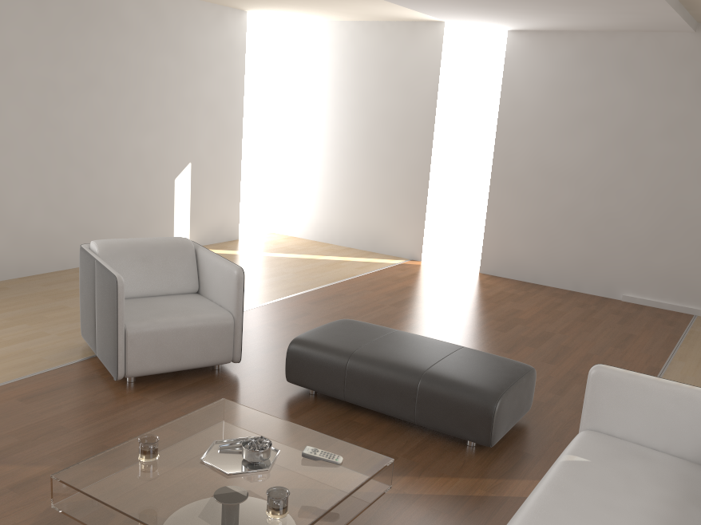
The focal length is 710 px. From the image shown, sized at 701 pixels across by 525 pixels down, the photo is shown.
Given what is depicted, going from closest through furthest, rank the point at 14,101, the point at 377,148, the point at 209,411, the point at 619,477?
the point at 619,477, the point at 209,411, the point at 14,101, the point at 377,148

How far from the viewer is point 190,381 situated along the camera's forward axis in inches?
164

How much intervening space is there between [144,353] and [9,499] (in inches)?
49.1

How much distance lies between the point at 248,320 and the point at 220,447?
106 inches

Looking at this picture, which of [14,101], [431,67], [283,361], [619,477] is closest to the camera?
[619,477]

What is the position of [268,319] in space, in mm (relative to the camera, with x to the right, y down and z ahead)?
(-633, 442, 5473)

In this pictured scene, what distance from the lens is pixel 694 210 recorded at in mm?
6466

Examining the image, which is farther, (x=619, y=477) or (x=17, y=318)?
(x=17, y=318)

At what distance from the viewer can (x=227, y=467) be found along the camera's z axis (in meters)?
2.64

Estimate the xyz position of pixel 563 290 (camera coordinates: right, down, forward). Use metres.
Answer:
(2.15, 0.29, 7.14)

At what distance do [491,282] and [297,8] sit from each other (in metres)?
3.47

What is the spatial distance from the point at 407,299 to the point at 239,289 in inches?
95.8

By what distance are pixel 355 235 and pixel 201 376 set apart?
14.5 ft

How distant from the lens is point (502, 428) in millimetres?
3551

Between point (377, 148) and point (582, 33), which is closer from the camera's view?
point (582, 33)

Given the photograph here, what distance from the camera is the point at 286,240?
28.4 feet

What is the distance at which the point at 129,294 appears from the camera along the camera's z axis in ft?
14.6

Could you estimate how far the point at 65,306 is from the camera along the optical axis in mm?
5419

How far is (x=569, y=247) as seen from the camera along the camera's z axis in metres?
7.12

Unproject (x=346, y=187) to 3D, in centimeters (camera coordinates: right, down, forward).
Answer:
(-4, -89, 842)

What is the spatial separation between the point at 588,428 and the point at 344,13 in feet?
18.7

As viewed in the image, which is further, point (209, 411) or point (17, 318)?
point (17, 318)

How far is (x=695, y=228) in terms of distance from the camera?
255 inches
